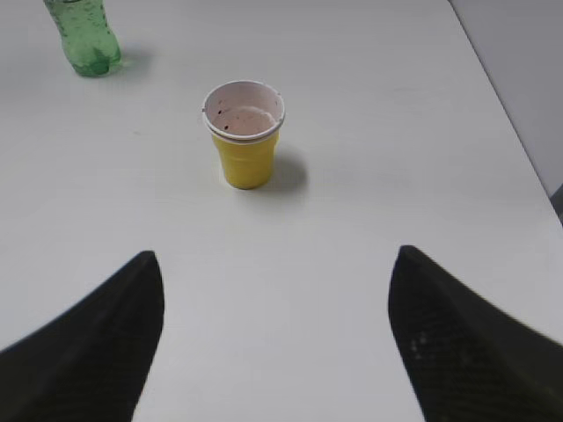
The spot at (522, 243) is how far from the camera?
about 37.8 centimetres
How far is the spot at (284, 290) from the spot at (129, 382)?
about 25.5 centimetres
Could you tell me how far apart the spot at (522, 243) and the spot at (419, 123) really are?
about 15.9 centimetres
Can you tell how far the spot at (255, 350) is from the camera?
about 31.7 centimetres
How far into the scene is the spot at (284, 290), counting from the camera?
about 34.6 centimetres
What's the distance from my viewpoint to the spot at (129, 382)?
about 9.5 centimetres
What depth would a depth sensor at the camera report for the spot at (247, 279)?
about 35.0 centimetres
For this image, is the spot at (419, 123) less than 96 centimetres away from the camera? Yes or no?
yes
